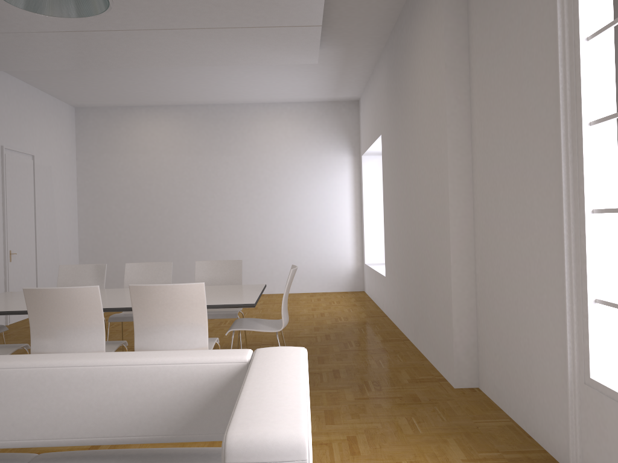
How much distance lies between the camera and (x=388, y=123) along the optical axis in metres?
6.67

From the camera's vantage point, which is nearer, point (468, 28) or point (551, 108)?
point (551, 108)

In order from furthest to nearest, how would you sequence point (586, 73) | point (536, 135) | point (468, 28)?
point (468, 28) > point (536, 135) > point (586, 73)

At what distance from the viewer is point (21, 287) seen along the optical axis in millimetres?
7681

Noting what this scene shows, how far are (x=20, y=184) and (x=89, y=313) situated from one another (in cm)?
527

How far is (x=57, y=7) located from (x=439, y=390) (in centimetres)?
345

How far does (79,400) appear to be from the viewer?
1696 millimetres

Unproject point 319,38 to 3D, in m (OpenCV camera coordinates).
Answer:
(0.12, -2.02, 5.92)

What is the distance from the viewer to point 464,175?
4049 millimetres

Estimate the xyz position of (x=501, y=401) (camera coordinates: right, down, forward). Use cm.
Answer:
(129, 121, 358)

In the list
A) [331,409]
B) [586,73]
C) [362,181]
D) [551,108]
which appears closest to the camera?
[586,73]

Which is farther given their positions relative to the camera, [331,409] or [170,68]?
[170,68]

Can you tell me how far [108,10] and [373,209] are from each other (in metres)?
7.52

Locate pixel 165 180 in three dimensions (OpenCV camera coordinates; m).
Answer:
(-2.63, -0.73, 9.76)

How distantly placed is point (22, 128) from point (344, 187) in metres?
5.29

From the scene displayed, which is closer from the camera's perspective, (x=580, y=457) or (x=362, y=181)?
(x=580, y=457)

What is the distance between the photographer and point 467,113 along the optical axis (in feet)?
13.3

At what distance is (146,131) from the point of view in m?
9.77

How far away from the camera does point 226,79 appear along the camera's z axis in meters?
8.17

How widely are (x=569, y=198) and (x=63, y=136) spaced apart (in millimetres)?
8738

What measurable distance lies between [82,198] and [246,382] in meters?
9.21

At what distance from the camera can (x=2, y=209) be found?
728 centimetres

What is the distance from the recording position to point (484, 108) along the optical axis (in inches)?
148
